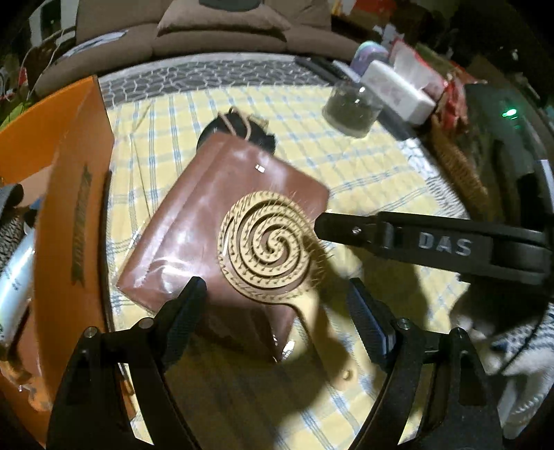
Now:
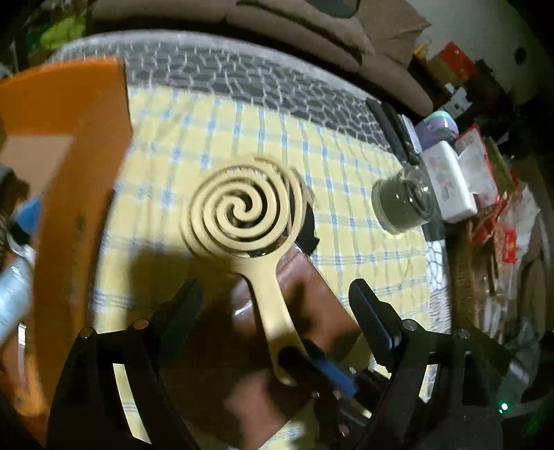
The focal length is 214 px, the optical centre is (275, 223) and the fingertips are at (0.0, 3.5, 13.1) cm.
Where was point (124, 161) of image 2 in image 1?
[113, 152]
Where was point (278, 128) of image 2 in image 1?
[224, 96]
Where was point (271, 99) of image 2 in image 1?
[212, 83]
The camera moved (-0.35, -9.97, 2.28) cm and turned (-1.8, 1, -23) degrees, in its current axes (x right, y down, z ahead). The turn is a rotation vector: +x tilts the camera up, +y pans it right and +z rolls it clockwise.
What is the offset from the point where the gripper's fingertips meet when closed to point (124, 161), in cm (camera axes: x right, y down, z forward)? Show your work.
Match in image 1: (113, 152)
Lens distortion: too large to triangulate
Depth by eye ≈ 15.8 cm
Right of the camera ≈ -14.2 cm
Down from the camera ≈ -5.8 cm
From the fingertips = (right, down, depth) − fingertips = (-14.2, -5.8, 15.8) − (0.0, 3.5, 13.1) = (-14.2, -9.3, 2.7) cm
Between the fingers? no
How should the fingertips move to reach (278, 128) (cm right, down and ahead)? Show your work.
Match in image 1: (224, 96)
Lens distortion: too large to triangulate
Depth by eye ≈ 25.1 cm
Right of the camera ≈ 0.4 cm
Down from the camera ≈ -12.0 cm
From the fingertips = (right, down, depth) − fingertips = (0.4, -12.0, 25.1) − (0.0, 3.5, 13.1) = (0.4, -15.5, 12.0) cm
Between the fingers? no
